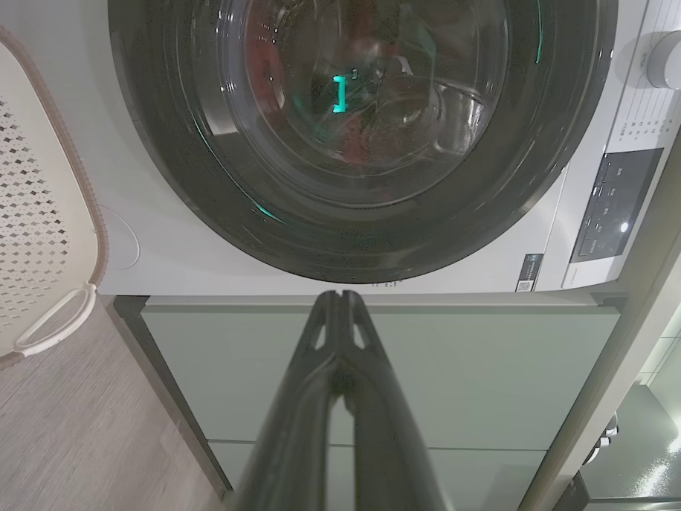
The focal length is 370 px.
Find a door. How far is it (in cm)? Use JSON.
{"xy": [186, 164], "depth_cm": 41.9}
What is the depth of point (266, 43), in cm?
39.8
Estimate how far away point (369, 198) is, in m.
0.48
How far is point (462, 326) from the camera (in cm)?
56.9
